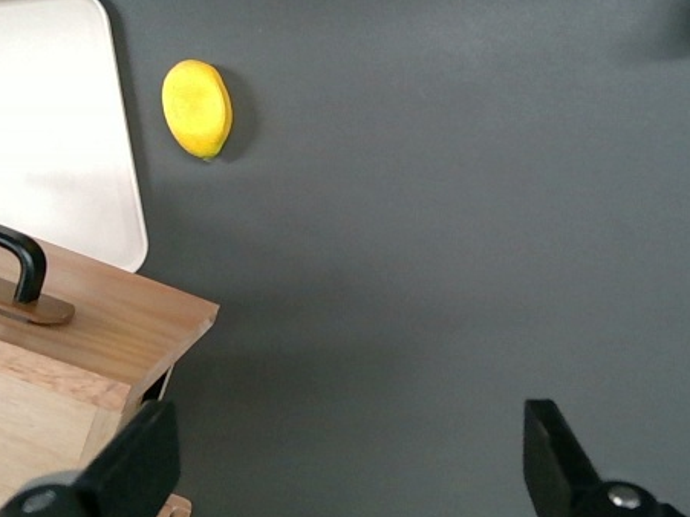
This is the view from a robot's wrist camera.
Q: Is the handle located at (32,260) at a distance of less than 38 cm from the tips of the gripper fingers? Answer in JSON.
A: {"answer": true}
